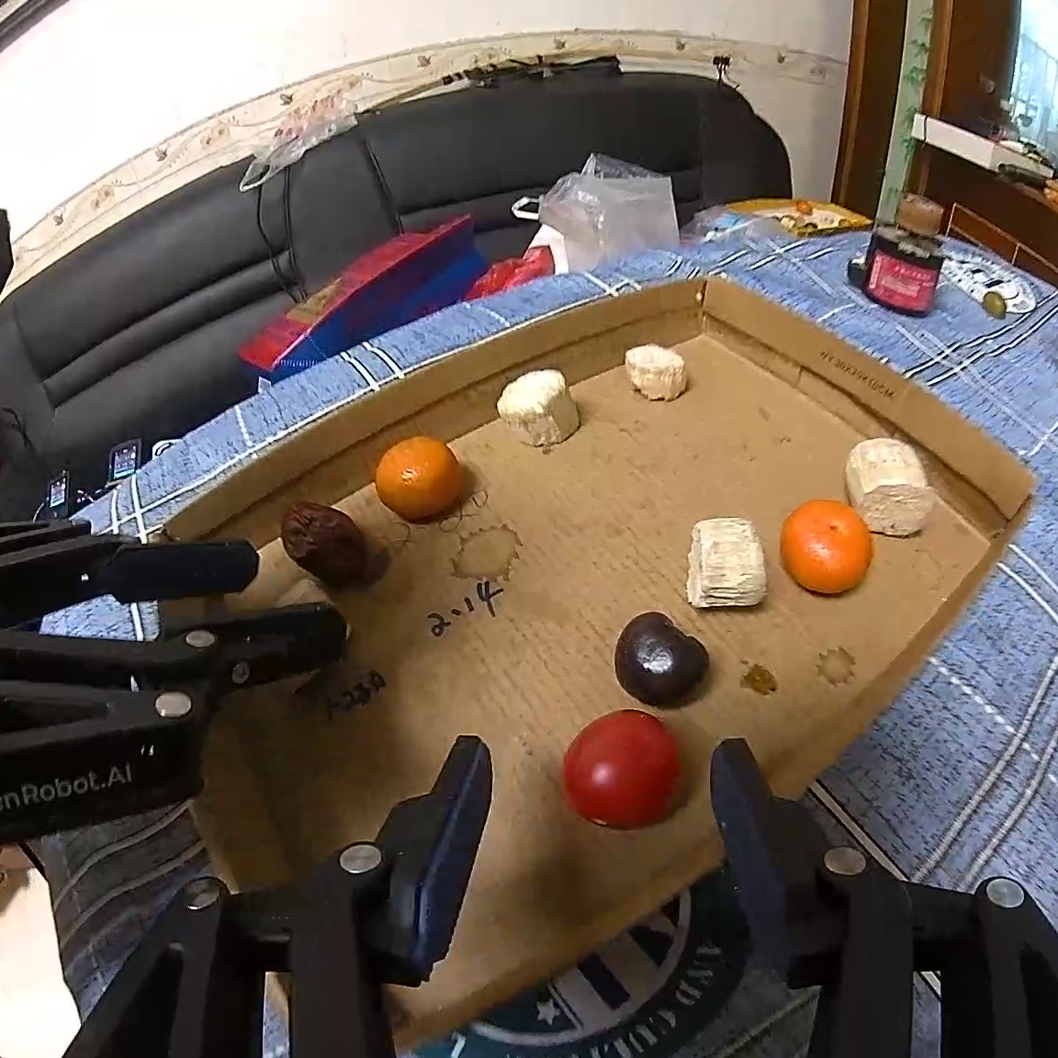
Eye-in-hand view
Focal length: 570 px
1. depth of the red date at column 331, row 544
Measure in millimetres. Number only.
185
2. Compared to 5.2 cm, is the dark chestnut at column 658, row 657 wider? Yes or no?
no
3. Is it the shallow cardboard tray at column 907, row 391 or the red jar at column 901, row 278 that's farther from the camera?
red jar
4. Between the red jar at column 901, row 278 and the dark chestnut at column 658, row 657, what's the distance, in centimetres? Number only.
34.9
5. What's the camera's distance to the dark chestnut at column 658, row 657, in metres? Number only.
0.158
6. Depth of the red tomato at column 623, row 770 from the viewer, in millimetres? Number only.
135
